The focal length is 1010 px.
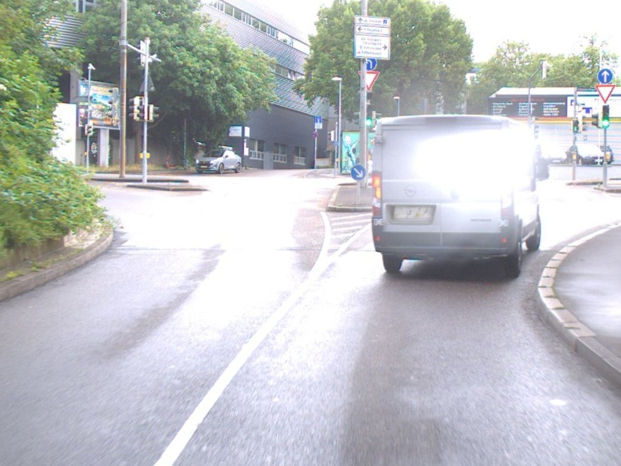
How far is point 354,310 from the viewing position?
1133 cm

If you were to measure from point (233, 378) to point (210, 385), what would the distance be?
0.30 metres

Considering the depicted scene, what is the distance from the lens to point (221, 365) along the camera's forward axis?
8.33m

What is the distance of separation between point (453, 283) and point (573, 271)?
1635 millimetres

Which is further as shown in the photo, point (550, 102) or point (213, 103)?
point (550, 102)

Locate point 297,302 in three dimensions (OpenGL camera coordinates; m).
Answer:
(-0.15, -0.76, -11.79)

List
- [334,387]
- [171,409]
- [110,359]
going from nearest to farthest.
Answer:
[171,409] < [334,387] < [110,359]

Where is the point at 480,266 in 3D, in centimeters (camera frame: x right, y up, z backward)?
(227, -43, -1339)

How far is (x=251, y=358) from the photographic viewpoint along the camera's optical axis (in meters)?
8.69

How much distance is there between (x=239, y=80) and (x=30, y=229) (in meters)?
59.6

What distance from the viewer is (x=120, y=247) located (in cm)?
1809

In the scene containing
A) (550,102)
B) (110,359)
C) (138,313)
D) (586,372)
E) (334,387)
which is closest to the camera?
(334,387)

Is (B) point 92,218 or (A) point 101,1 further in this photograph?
(A) point 101,1

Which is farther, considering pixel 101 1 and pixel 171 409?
pixel 101 1

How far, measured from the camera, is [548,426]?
6467 millimetres

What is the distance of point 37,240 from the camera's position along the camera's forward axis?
47.5 ft

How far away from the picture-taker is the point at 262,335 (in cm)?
962

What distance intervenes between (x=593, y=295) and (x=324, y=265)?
209 inches

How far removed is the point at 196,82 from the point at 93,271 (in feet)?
176

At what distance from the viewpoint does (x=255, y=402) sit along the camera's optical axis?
6991mm

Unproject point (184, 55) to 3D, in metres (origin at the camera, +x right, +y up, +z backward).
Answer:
(-8.33, 11.17, -66.97)

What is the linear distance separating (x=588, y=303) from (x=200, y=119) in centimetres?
6918

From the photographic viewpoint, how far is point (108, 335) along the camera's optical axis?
959cm
